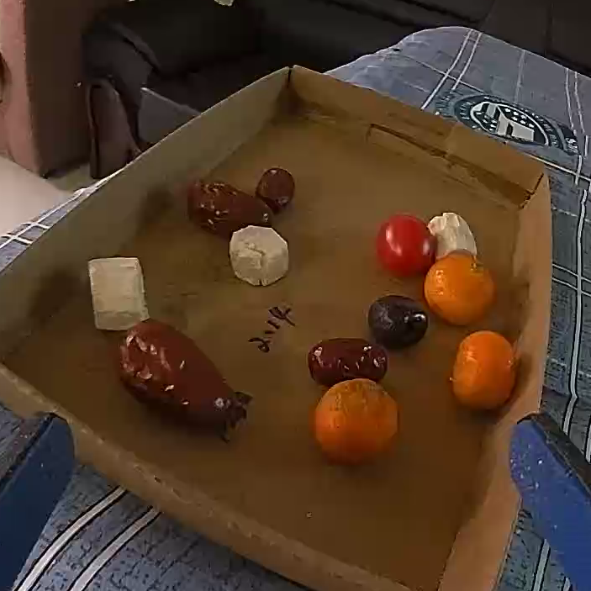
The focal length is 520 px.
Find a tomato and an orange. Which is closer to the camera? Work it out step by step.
Tomato: at (404, 246), depth ≈ 25.4 cm
Orange: at (358, 413), depth ≈ 17.4 cm
Depths: 17.4 < 25.4
Closer: orange
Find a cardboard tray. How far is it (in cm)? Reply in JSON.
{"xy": [404, 535], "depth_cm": 16.6}
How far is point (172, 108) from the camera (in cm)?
122.6
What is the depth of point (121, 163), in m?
1.476
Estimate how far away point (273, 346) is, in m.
0.220
